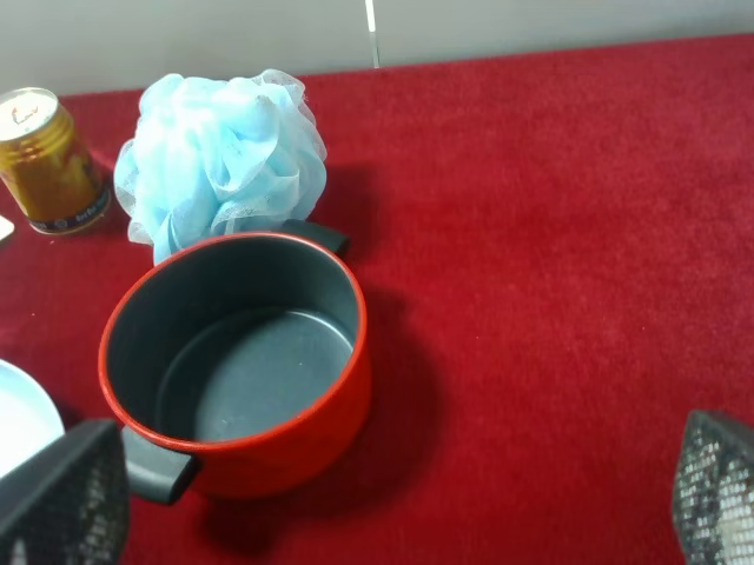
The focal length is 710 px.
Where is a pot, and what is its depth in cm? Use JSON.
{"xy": [308, 446], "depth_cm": 36.5}
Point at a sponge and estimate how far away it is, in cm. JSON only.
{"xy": [218, 160], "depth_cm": 44.0}
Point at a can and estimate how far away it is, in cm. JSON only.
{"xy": [51, 160], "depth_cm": 50.4}
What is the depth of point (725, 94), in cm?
57.6
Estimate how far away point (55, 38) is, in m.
0.646
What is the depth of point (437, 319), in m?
0.460
